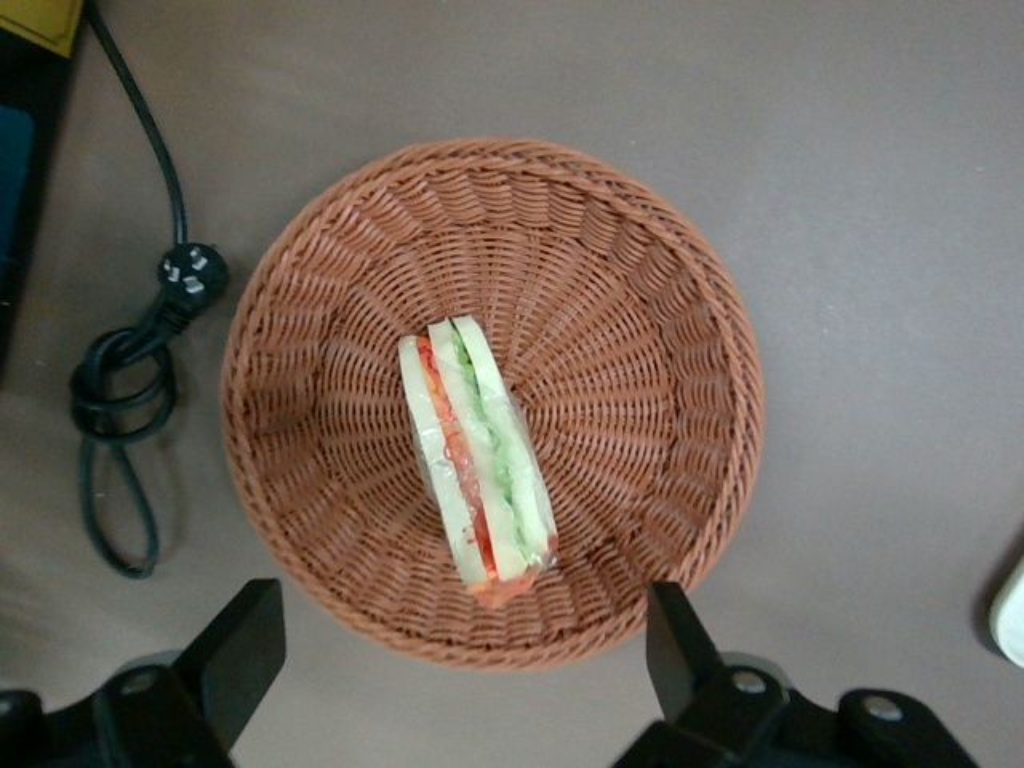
After swapping the sandwich seen at (476,464) with the plug seen at (192,277), is the sandwich seen at (476,464) on the right or left side of the plug seen at (192,277), as seen by the camera?
Answer:
Left.
Scanning the image left to right, which of the plug seen at (192,277) or the sandwich seen at (476,464) would the arm reach last?
Answer:
The sandwich.
Suppose the image is a map with north at the top. Is the plug seen at (192,277) north of the sandwich seen at (476,464)?
Answer:
Yes.
Sweeping your gaze up the frame from its lower edge, which would you notice first, the sandwich seen at (476,464) or the plug seen at (192,277)?
Answer:
The sandwich.
